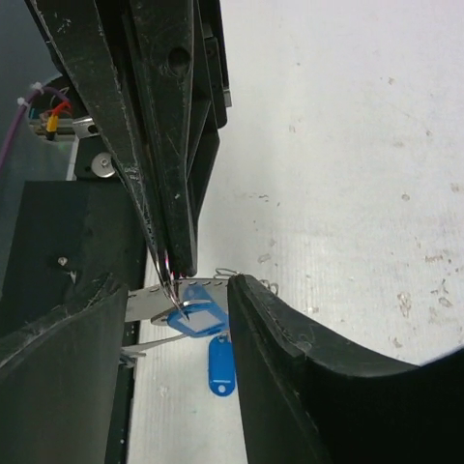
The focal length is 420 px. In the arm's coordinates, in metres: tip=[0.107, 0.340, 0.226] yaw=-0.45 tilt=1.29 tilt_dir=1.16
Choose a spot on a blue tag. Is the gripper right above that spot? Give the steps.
Blue tag: at (221, 360)
Going straight down, the gripper lands at: (211, 359)
Gap right in the image ~ 0.009 m
Gap up in the image ~ -0.002 m
Image right, in the arm's axes = (cos(yaw), sin(yaw)) = (cos(-0.45), sin(-0.45)) = (0.900, -0.435)
Image up, in the arm's axes = (-sin(yaw), cos(yaw)) = (0.435, 0.900)
Move = gap right * image right + gap up * image up = 0.009 * (0.900, -0.435) + (-0.002) * (0.435, 0.900) = (0.007, -0.006) m
New position = tip + move = (0.107, 0.340) + (0.007, -0.006) = (0.114, 0.334) m
Length of the move = sqrt(0.007**2 + (-0.006)**2) = 0.009 m
Lined up (within 0.02 m)? 0.009 < 0.02, so yes
